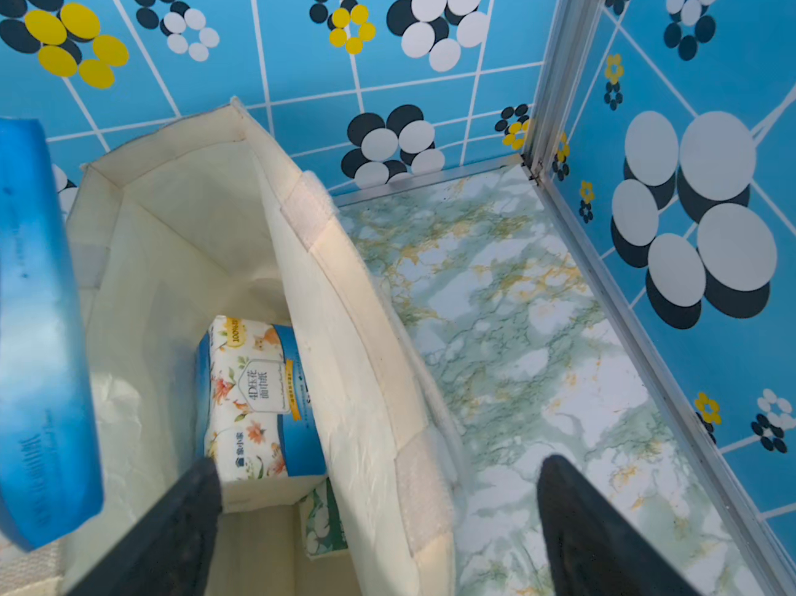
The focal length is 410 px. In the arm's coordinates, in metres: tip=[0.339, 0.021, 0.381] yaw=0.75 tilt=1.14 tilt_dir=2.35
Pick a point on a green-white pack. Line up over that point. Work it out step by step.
Green-white pack: at (324, 515)
Spot straight below the gripper: (388, 537)
Offset right in the picture ≈ -0.055 m
Offset up in the picture ≈ 0.028 m
Picture right, in the arm's axes = (cos(yaw), sin(yaw)) = (cos(0.75), sin(0.75)) = (0.732, 0.682)
Picture up, in the arm's axes = (-sin(yaw), cos(yaw)) = (-0.682, 0.732)
Move = offset right × picture right + offset up × picture up = -0.055 × (0.732, 0.682) + 0.028 × (-0.682, 0.732) = (-0.059, -0.017) m
Goal = tip + move = (0.339, 0.021) + (-0.059, -0.017) = (0.280, 0.004) m
Distance to move = √((-0.059)² + (-0.017)²) = 0.061 m
Already lined up (within 0.02 m)? 0.061 ≥ 0.02, so no
